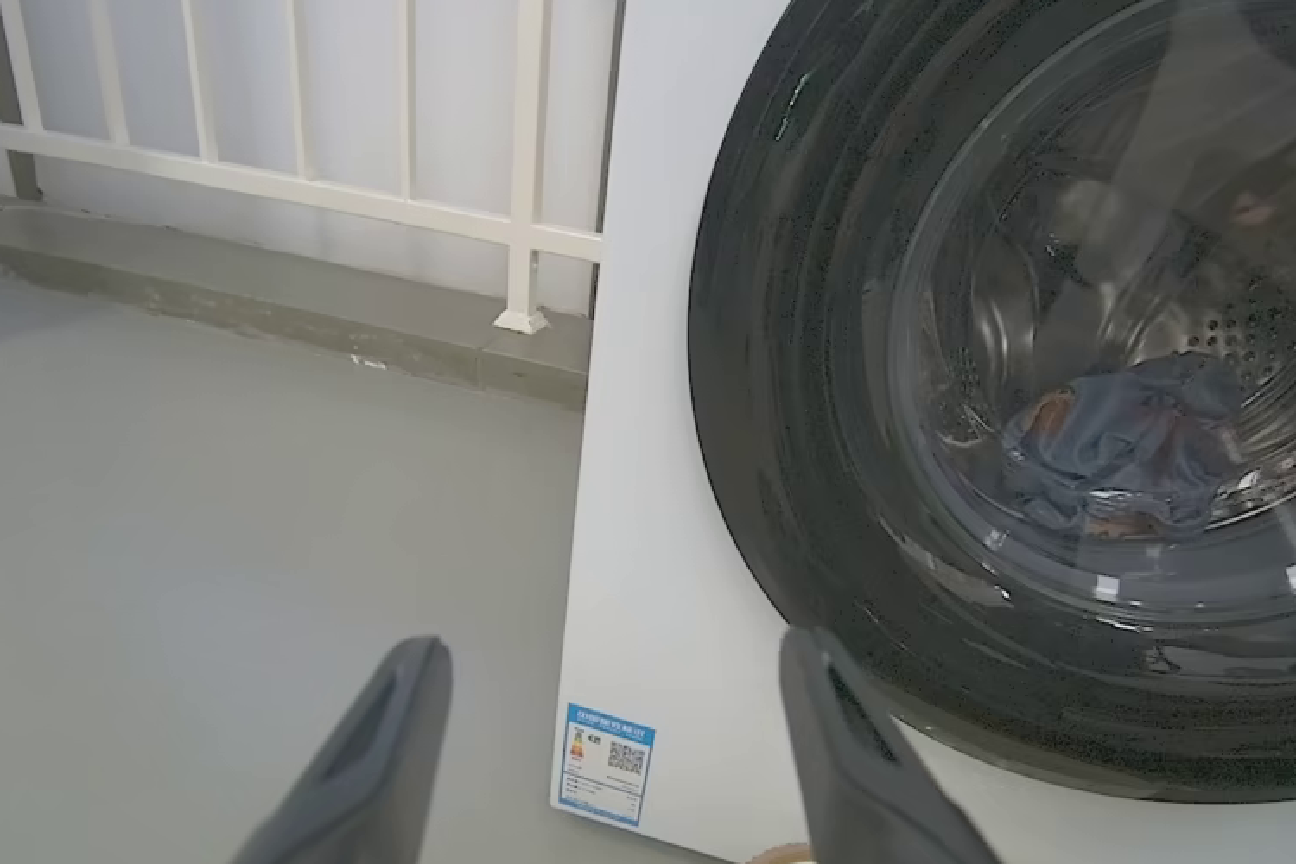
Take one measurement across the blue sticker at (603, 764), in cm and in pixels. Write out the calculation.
Physical size ≈ 6.2 cm
Edge pixels: (562, 757), (646, 773)
Apparent size = √((646 - 562)² + (773 - 757)²) = 86 px
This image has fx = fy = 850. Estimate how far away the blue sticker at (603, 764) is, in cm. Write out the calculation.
Distance from the camera = focal length × physical size / apparent size = 850 × 6.2 / 86 = 61.3 cm
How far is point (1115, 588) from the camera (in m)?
0.438
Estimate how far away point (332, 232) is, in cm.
131.6
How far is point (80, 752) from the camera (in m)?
0.652
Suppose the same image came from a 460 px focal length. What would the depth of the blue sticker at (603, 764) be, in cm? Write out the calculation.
Distance from the camera = focal length × physical size / apparent size = 460 × 6.2 / 86 = 33.2 cm
